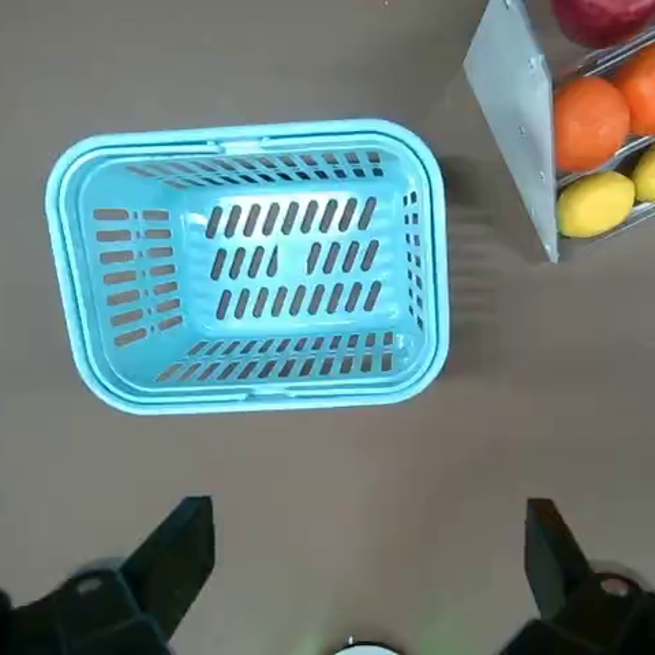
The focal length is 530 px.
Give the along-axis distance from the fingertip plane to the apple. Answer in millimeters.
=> 215
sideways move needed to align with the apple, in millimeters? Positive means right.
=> 129
